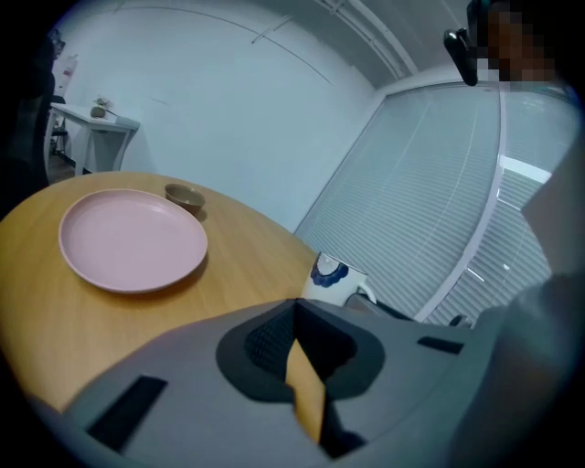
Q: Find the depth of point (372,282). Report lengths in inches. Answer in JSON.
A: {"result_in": 22.0}
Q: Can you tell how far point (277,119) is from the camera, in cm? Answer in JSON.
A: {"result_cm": 101.5}
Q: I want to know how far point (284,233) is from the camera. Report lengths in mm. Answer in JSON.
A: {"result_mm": 674}
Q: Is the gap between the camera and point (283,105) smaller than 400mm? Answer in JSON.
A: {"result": false}
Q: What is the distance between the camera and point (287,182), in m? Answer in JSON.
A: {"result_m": 1.188}
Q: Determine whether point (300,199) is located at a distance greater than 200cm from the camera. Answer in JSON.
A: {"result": false}
